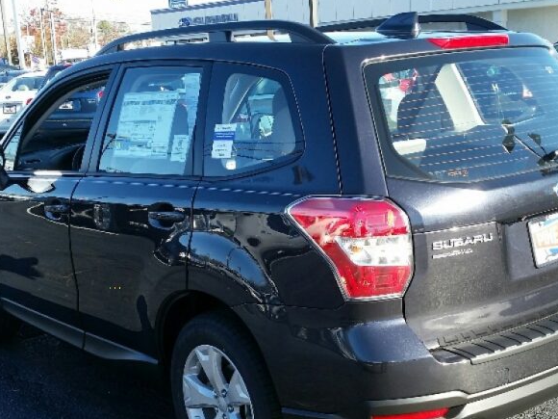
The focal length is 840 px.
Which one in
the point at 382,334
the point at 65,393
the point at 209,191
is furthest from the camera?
the point at 65,393

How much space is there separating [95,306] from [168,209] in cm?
89

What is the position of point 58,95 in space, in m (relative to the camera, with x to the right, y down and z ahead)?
(-1.22, -0.63, 4.74)

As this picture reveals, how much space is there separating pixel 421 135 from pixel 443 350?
799 mm

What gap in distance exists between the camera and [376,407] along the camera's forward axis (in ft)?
9.49

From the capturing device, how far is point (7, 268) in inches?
196

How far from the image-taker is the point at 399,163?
303cm

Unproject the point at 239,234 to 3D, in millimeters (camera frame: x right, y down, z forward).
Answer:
(-153, 96, 3234)

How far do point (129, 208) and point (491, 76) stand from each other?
5.47ft

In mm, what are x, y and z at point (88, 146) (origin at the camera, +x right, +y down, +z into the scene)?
(-947, -311, 4252)

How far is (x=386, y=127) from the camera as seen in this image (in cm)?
307

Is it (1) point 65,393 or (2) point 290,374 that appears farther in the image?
(1) point 65,393

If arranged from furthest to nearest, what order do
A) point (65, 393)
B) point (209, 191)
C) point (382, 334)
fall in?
point (65, 393) > point (209, 191) > point (382, 334)

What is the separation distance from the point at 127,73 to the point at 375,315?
74.9 inches

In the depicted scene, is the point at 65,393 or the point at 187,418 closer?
the point at 187,418

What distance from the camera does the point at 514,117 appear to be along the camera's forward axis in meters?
3.42

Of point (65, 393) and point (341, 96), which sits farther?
point (65, 393)

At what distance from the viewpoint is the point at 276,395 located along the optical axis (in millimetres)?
3178

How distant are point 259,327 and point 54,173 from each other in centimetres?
181

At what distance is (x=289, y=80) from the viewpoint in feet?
10.7

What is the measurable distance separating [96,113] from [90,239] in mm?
658

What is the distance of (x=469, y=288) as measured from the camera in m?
3.04

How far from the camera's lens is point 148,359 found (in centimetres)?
390
